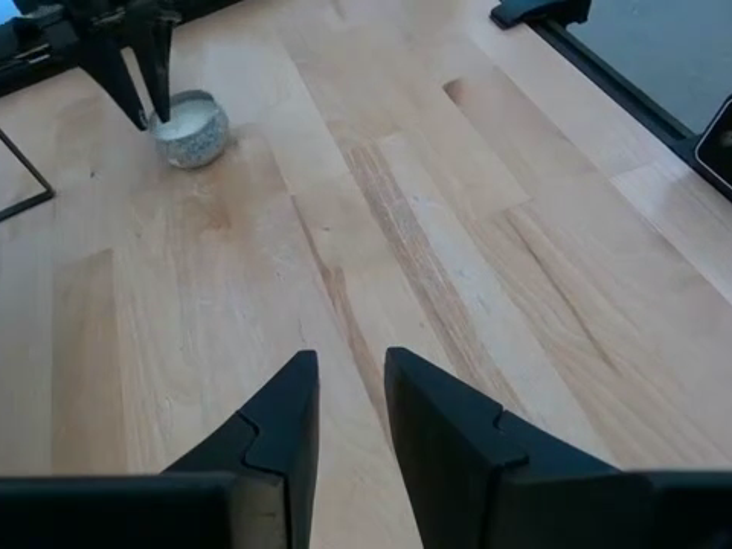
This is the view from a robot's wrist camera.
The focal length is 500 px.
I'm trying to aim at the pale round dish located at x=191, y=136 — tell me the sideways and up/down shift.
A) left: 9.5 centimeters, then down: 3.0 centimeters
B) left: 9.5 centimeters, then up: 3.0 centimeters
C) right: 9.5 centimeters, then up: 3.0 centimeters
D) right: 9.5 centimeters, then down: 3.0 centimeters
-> B
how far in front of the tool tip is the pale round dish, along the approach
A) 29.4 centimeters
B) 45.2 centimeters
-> A
